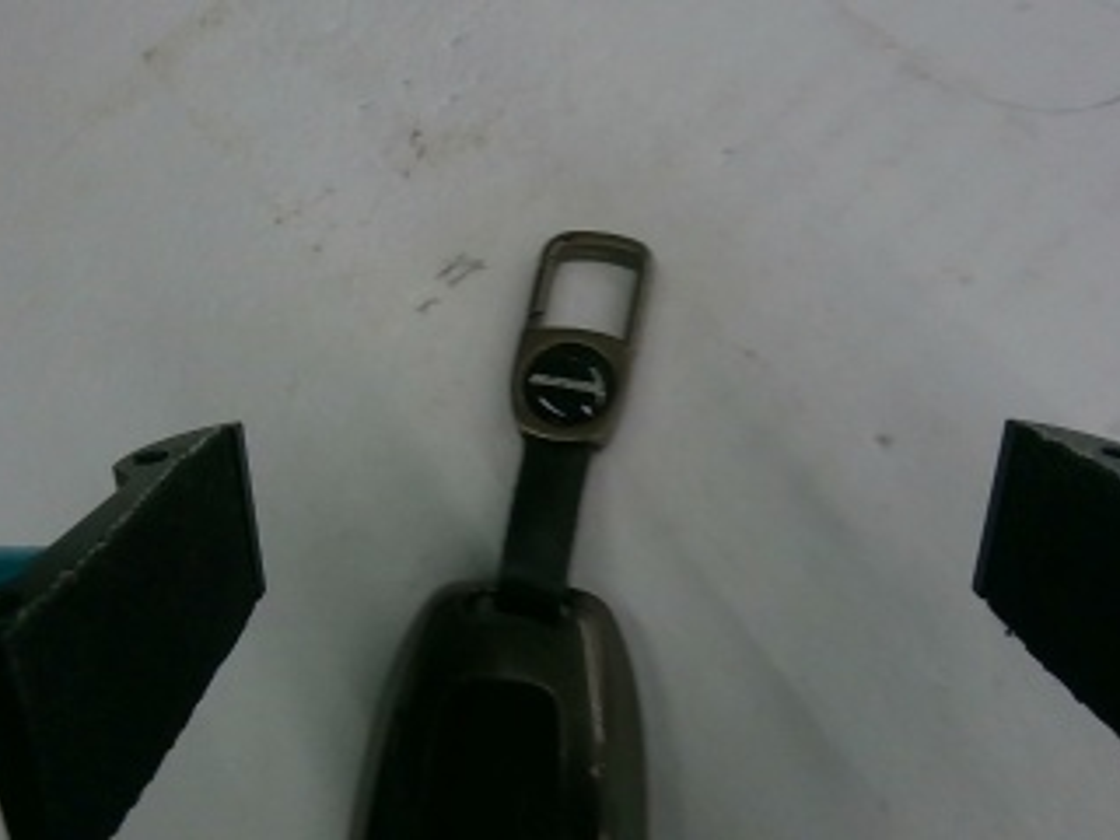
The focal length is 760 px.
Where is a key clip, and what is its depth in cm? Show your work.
Location: (568, 383)
Opposite edges: (527, 325), (633, 349)
Apparent size = √((633 − 527)² + (349 − 325)²) = 109 px
Real size ≈ 1.9 cm
Depth = focal length × real size ÷ apparent size = 760 × 1.9 ÷ 109 = 13.2 cm
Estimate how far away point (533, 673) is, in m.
0.106
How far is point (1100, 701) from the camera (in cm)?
7.7
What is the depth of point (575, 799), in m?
0.100
